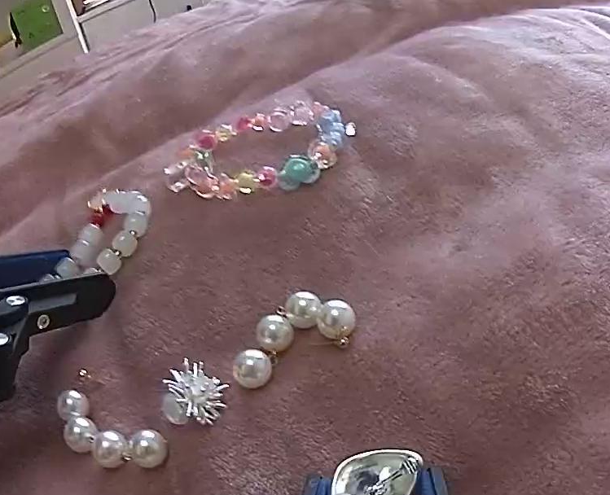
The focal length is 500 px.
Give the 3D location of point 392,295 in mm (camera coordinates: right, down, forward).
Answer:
(27, 15, 154)

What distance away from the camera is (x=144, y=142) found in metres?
0.291

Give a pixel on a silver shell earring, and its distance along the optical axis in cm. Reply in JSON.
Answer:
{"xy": [376, 479], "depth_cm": 11.0}

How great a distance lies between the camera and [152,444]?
5.27 inches

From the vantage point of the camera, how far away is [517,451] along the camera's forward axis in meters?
0.107

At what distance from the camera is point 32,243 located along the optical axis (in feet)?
0.761

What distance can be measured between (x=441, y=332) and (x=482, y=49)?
0.203 m

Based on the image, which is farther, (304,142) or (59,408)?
(304,142)

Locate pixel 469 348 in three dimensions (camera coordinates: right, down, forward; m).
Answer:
(0.046, 0.027, 0.132)

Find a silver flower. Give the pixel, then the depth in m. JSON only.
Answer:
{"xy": [196, 387], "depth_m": 0.144}

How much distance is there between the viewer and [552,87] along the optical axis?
0.225 meters

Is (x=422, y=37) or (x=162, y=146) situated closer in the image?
(x=162, y=146)

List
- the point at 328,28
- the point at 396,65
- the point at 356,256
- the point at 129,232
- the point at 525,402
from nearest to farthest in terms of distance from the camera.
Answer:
the point at 525,402 < the point at 356,256 < the point at 129,232 < the point at 396,65 < the point at 328,28

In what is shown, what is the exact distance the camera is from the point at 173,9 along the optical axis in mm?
1374

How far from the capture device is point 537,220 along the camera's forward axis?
162 millimetres

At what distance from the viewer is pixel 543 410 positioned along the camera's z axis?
0.112m

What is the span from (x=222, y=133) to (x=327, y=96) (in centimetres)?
5.8

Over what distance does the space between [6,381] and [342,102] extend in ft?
0.638

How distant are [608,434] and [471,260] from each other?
72 mm
